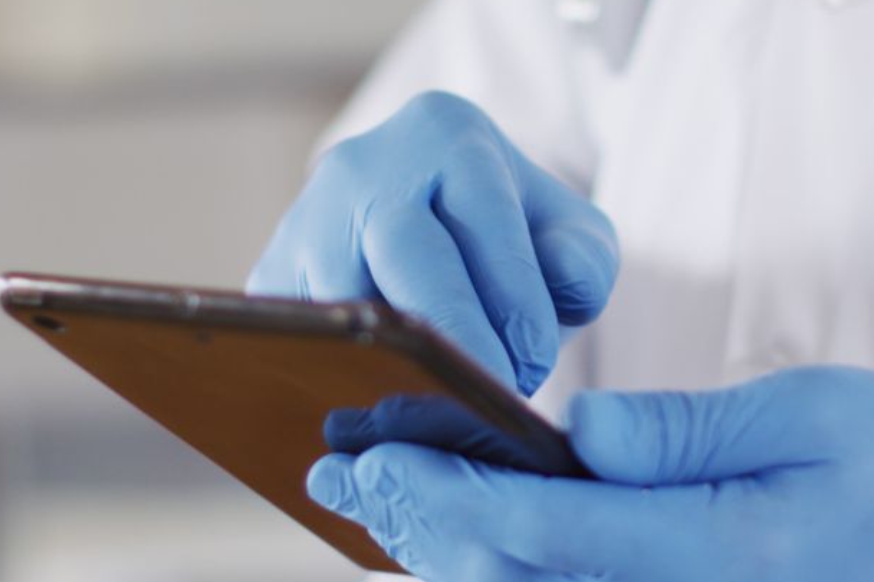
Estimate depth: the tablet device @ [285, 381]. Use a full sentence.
In this image, the depth of the tablet device @ [285, 381] is roughly 0.602m.
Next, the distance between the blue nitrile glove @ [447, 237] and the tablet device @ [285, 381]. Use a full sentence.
distance from the blue nitrile glove @ [447, 237] to the tablet device @ [285, 381] is roughly 0.127m
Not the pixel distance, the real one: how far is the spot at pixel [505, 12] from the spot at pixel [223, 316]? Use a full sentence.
The segment joining the spot at pixel [505, 12] and the spot at pixel [223, 316] has a length of 0.410m.
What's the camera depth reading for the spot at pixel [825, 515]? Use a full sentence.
The depth of the spot at pixel [825, 515] is 0.615m.
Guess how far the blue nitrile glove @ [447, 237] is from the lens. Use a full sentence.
Seen from the camera, the blue nitrile glove @ [447, 237] lies at a depth of 0.716m.
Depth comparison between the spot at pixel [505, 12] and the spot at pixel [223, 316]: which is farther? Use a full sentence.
Between the spot at pixel [505, 12] and the spot at pixel [223, 316], the more distant from the lens is the spot at pixel [505, 12].
